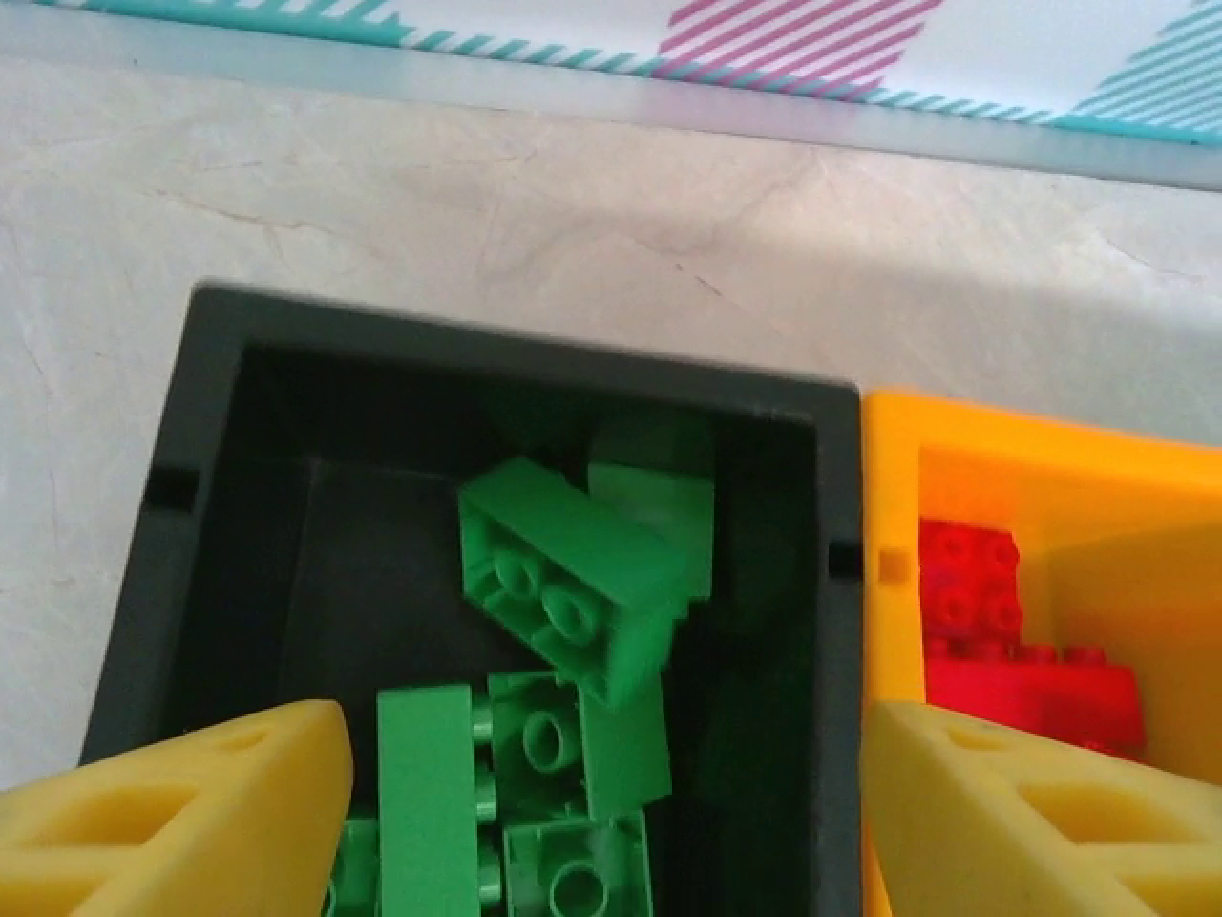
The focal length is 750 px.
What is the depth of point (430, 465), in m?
0.19
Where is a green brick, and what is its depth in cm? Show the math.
Pixel: (569, 759)
Opposite edges: (494, 750), (666, 741)
Apparent size = √((666 - 494)² + (750 - 741)²) = 172 px
Real size ≈ 3.9 cm
Distance from the camera = focal length · real size / apparent size = 750 · 3.9 / 172 = 17.0 cm
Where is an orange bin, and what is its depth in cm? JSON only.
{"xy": [1114, 514], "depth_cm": 18.3}
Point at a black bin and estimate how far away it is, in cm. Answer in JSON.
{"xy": [291, 574], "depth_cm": 17.9}
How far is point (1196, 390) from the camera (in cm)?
26.9
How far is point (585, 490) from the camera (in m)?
0.18
